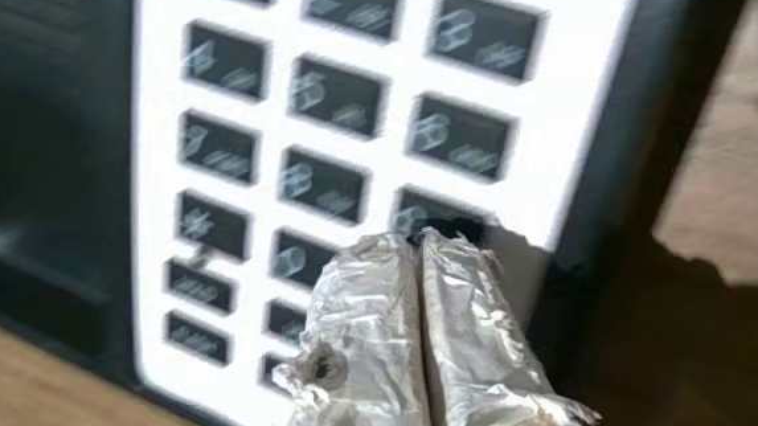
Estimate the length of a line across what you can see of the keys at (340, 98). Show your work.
True size ≈ 1.5 cm
Edges: (291, 82), (377, 110)
Size in the image = √((377 − 291)² + (110 − 82)²) = 90 px
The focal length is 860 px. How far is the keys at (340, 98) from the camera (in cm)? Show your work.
Distance = focal length × true size ÷ size in the image = 860 × 1.5 ÷ 90 = 14.3 cm
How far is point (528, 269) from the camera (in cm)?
13.1
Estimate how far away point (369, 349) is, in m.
0.10
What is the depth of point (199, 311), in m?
0.17
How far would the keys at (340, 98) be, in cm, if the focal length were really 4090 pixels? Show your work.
Distance = focal length × true size ÷ size in the image = 4090 × 1.5 ÷ 90 = 68.2 cm
